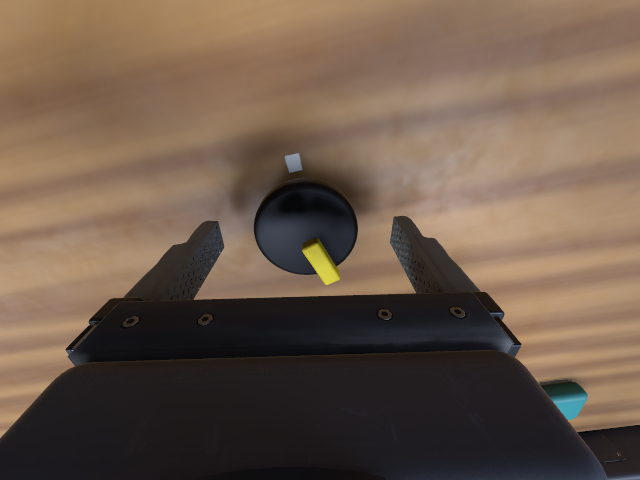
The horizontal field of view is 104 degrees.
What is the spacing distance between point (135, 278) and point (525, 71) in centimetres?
32.1

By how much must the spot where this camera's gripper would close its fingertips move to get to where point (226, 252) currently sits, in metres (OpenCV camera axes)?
(-0.069, 0.016, 0.043)

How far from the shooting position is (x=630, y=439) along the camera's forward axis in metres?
0.379

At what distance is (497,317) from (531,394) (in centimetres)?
4.0

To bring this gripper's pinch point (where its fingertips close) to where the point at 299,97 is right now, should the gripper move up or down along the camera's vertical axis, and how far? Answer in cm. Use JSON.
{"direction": "up", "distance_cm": 8.2}

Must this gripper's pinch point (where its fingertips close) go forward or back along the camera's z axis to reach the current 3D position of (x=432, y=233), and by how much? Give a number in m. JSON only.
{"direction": "forward", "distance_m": 0.038}

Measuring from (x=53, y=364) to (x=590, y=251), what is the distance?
544 millimetres

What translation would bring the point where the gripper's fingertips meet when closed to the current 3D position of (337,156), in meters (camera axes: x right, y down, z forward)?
(0.021, -0.052, 0.006)

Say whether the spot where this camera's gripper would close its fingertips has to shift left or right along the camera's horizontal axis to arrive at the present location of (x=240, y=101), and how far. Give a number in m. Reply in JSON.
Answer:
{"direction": "left", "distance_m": 0.040}

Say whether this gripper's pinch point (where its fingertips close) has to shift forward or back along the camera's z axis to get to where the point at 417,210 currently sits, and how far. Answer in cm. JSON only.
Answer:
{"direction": "forward", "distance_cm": 2.8}

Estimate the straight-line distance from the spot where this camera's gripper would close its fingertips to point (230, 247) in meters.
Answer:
0.077

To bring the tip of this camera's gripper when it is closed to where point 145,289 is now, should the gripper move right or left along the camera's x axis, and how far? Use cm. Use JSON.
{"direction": "left", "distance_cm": 6.2}

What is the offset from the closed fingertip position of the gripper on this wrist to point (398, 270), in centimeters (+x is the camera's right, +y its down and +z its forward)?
(7.8, 3.2, 5.6)

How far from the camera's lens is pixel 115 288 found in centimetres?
22.3

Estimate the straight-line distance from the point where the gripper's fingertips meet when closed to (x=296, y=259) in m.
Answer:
0.021

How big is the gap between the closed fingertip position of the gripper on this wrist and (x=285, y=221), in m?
0.017

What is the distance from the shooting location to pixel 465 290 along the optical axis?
9.6 cm

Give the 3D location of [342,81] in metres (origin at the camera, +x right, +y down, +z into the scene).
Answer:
(0.013, -0.094, 0.148)

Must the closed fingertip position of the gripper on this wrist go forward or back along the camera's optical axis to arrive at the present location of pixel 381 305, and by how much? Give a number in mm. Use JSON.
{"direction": "back", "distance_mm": 90}

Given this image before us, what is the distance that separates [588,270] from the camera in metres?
0.225
